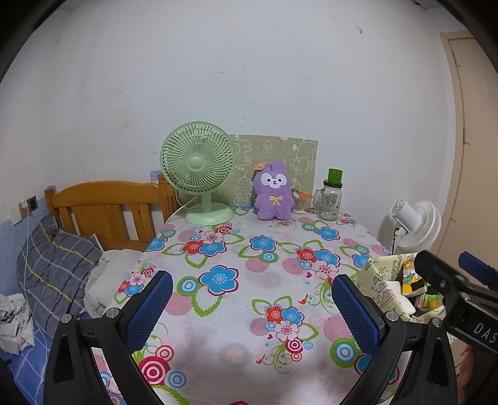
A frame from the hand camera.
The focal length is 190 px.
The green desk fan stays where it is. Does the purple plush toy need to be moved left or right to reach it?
left
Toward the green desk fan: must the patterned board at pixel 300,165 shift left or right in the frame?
left
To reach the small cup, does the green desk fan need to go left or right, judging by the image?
right
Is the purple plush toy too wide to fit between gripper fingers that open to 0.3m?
no
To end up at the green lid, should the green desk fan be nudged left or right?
right
